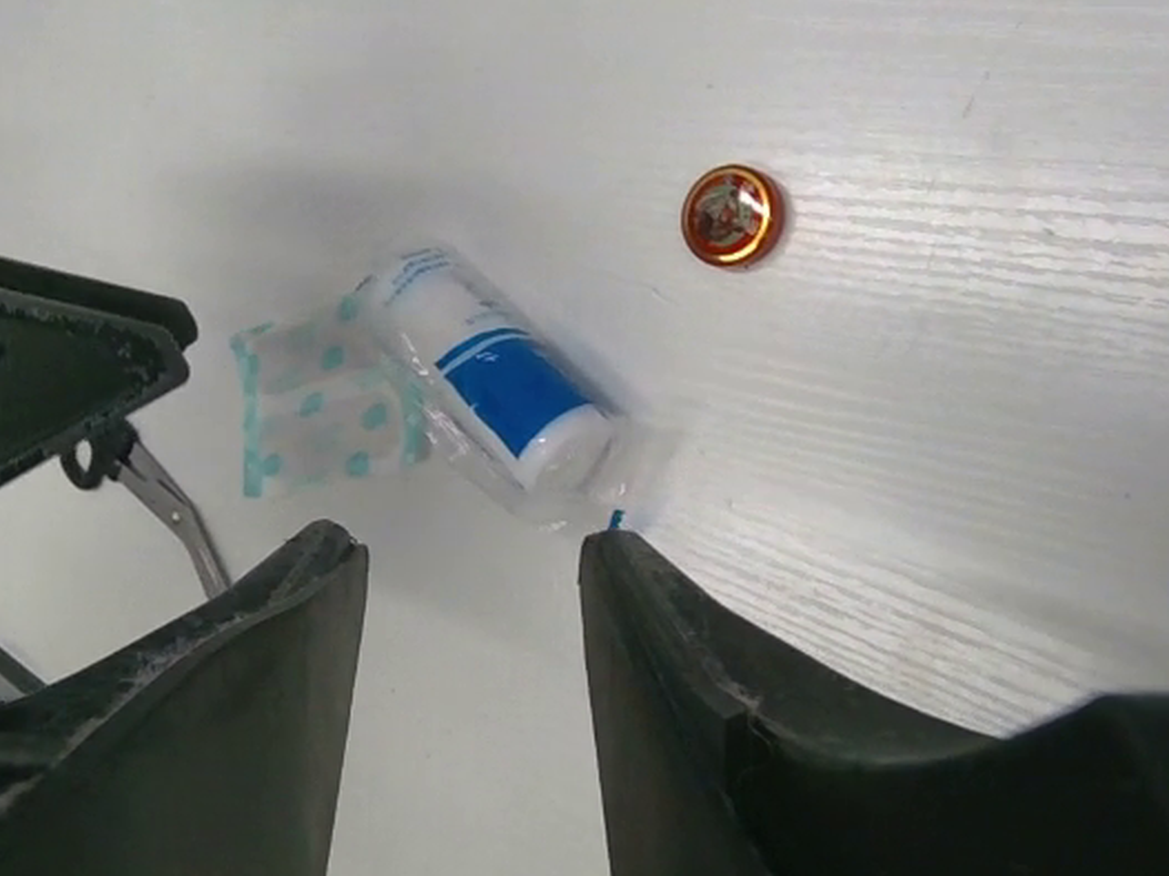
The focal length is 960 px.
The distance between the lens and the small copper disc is 0.241 m.
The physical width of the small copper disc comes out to 0.025 m.
